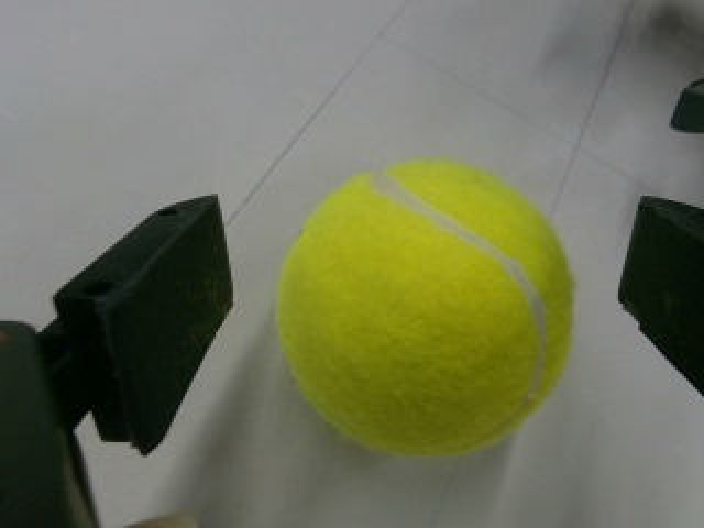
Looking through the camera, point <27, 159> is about 146 mm away.
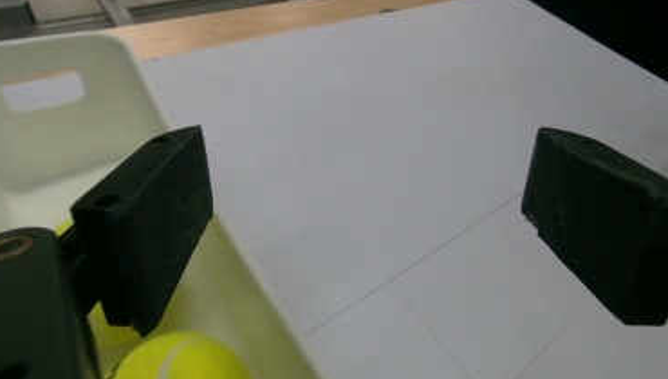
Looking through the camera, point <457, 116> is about 401 mm away.
